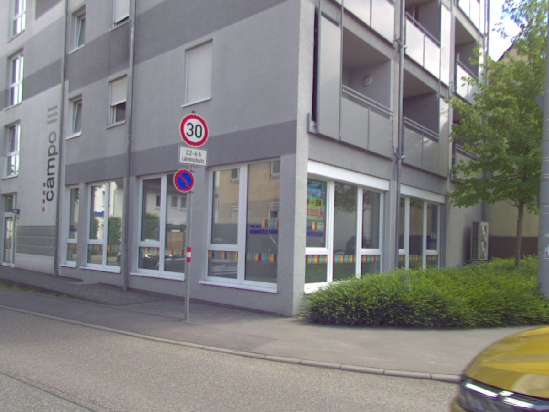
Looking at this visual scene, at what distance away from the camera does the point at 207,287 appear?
10.2m

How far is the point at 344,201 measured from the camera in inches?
616

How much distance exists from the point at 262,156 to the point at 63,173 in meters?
9.05

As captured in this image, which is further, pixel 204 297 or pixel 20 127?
pixel 20 127

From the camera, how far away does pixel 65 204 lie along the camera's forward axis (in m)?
15.1

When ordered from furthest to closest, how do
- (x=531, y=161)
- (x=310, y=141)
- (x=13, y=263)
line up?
(x=13, y=263), (x=531, y=161), (x=310, y=141)

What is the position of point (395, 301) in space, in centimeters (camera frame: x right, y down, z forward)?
(211, 161, 799)

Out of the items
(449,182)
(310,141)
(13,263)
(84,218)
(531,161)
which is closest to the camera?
(310,141)

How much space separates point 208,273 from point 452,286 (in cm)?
517

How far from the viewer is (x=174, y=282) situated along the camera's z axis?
10.9 meters

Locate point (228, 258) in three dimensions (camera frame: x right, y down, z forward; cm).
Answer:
(-101, 113, 1004)

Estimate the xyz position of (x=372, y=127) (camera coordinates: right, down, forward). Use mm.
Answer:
(2289, -1800, 10962)

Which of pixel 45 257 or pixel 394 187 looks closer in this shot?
pixel 394 187

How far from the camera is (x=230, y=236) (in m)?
10.2

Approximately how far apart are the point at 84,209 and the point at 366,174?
8.86 m

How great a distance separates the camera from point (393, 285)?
27.4ft

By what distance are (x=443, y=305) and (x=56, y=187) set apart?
12.7 m

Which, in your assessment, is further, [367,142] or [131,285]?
[131,285]

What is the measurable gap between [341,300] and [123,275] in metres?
6.69

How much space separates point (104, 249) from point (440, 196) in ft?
34.4

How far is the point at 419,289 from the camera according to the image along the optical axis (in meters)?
8.30

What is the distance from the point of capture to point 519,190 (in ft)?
42.8

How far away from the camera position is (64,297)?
11269 mm
